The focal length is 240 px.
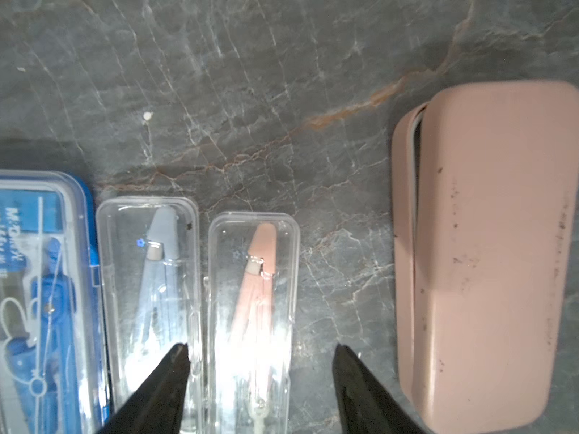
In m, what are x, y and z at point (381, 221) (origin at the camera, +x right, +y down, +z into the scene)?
(0.049, 0.002, 0.138)

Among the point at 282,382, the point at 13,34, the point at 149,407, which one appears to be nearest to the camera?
the point at 149,407

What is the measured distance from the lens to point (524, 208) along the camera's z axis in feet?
0.39

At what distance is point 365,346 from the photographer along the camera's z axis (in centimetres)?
15.0

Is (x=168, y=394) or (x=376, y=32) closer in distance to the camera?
(x=168, y=394)

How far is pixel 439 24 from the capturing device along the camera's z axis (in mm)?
127

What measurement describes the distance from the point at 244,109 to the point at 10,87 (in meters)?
0.10

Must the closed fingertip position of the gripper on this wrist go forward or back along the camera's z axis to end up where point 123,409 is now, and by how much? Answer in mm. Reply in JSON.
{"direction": "back", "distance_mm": 36}

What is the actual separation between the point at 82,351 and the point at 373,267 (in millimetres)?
158

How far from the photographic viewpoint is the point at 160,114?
11.1cm

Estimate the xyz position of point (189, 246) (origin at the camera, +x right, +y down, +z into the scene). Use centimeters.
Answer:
(-5.2, 1.4, 12.2)

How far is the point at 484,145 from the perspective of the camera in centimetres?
11.0

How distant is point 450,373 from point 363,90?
0.14 meters

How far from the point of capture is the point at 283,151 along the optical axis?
123 mm

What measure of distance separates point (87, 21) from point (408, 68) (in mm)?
151

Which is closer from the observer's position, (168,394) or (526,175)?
(168,394)

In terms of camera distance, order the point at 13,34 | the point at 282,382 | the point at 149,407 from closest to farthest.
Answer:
the point at 149,407
the point at 13,34
the point at 282,382

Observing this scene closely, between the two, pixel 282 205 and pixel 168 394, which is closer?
pixel 168 394

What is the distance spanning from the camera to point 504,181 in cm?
11.4

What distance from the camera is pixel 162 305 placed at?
0.409ft

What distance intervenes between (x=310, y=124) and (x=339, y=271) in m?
0.07

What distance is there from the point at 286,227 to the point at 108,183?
0.298 feet

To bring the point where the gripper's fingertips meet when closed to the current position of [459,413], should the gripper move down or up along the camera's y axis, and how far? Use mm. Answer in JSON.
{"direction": "down", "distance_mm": 43}

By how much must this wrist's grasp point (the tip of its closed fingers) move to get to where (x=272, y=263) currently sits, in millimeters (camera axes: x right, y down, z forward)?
(-1, -28, 36)

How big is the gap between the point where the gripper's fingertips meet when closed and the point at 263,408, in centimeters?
7.8

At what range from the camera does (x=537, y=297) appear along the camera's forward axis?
0.420 feet

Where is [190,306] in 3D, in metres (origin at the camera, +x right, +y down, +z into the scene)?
(-0.054, 0.045, 0.127)
